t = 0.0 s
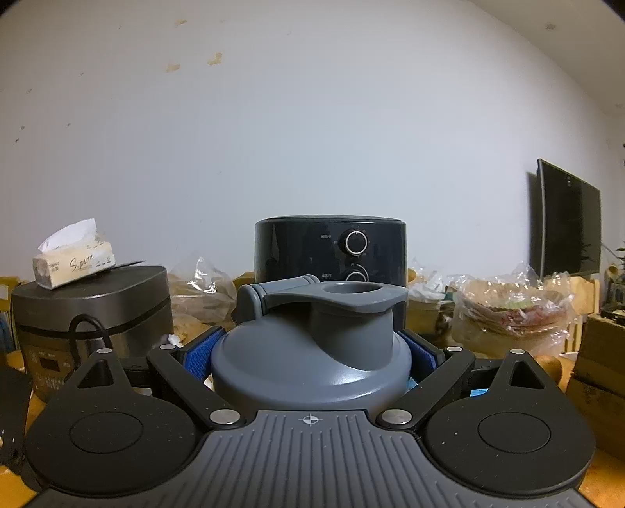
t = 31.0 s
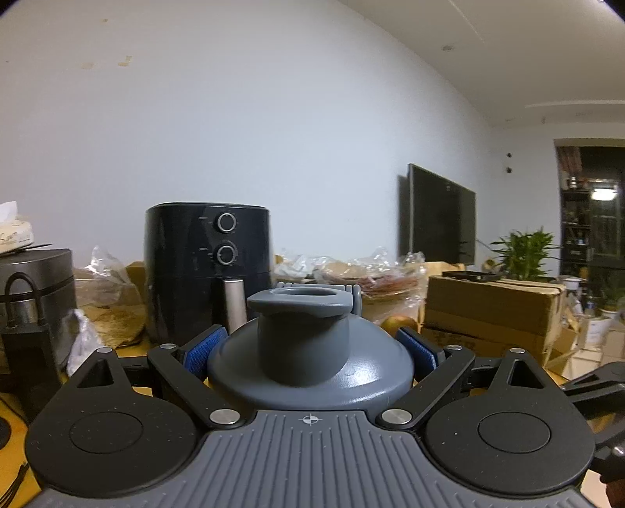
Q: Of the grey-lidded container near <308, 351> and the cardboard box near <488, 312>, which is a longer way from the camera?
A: The cardboard box is further.
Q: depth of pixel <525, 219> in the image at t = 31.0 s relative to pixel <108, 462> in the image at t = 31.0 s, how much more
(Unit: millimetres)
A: It's 2393 millimetres deeper.
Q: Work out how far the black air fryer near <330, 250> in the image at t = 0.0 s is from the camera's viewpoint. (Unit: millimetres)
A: Its depth is about 401 millimetres.
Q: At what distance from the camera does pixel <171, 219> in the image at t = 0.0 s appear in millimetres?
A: Maybe 752 millimetres.
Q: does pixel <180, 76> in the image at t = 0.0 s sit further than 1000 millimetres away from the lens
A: No
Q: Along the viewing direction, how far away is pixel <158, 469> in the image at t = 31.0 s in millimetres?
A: Around 41 millimetres.
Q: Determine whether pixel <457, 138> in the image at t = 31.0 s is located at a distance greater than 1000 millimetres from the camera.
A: Yes
